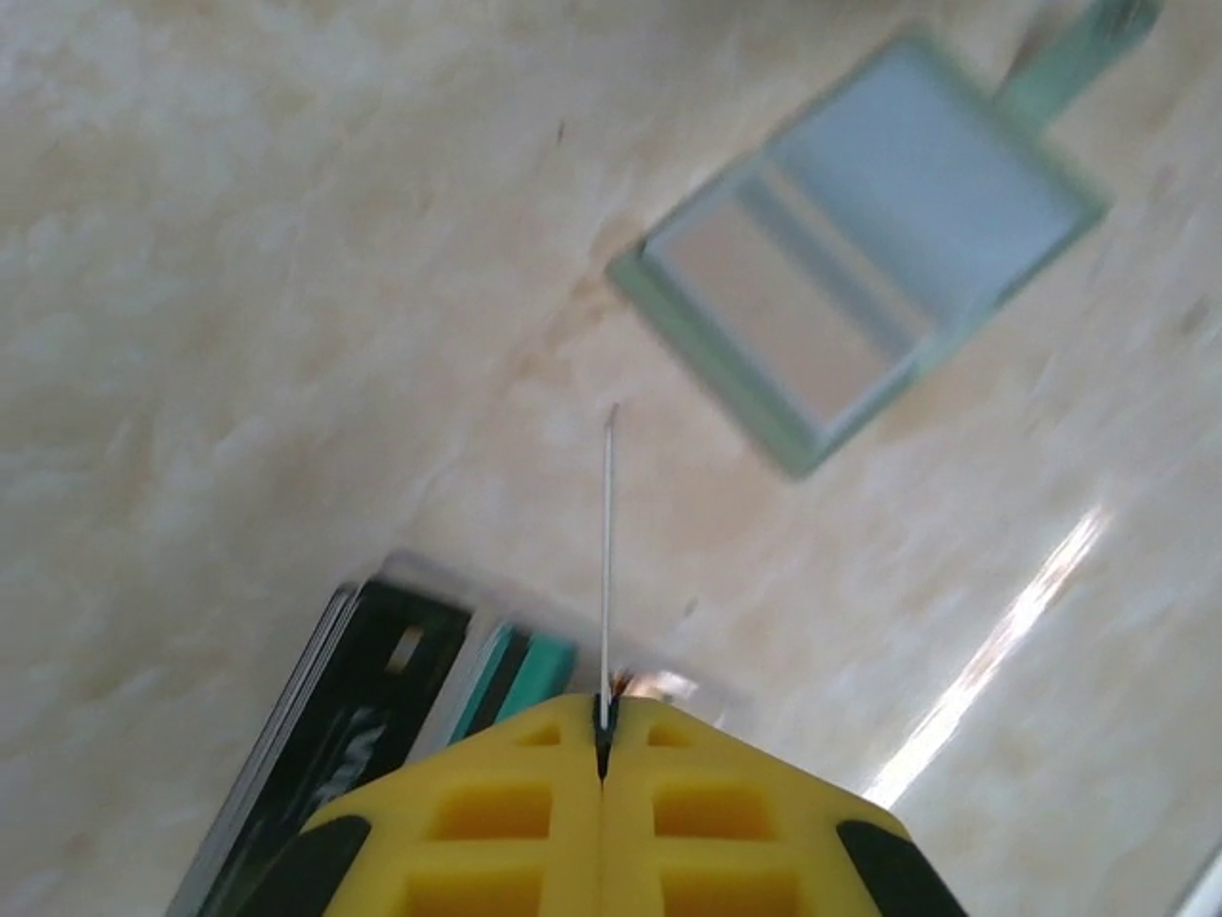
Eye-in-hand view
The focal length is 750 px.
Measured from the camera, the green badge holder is 27 centimetres away.
